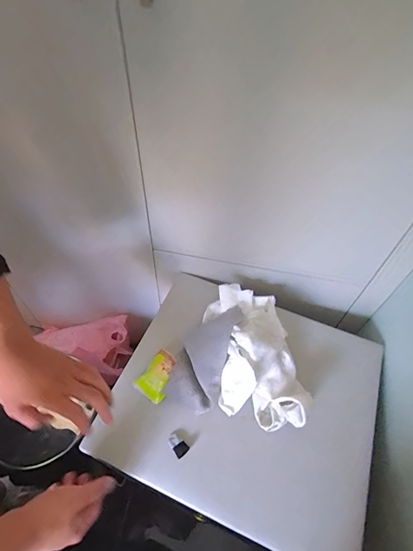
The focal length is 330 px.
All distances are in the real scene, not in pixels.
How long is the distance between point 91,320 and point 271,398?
53.0cm

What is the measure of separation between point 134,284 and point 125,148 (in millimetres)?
311

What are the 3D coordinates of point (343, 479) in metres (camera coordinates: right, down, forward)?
(0.181, 0.268, 0.430)

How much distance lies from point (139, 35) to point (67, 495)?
0.539 m

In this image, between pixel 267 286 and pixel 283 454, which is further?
pixel 267 286

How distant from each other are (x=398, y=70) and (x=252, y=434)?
0.483 m

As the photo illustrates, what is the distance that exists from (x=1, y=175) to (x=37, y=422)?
15.65 inches

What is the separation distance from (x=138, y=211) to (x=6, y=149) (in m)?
0.229

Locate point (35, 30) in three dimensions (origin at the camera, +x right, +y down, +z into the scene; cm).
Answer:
(-22.4, -32.2, 42.9)

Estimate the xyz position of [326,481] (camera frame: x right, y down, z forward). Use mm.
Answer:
(159, 273, 432)

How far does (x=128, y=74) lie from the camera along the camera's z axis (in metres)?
0.399

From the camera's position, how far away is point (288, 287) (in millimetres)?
632

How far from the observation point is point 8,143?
52.3 centimetres

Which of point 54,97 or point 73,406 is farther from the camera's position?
point 54,97

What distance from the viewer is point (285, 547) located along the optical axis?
411 millimetres

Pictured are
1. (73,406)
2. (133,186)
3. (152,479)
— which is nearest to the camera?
(73,406)

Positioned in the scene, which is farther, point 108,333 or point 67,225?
point 108,333

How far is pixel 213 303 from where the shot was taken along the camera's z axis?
0.594 metres

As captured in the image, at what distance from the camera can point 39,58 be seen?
0.451 meters

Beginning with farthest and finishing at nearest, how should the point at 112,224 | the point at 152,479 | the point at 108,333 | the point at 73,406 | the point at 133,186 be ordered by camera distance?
the point at 108,333, the point at 112,224, the point at 133,186, the point at 152,479, the point at 73,406

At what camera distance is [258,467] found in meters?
0.462

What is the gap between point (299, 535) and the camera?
411 mm

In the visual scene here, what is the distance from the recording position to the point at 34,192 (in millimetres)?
562
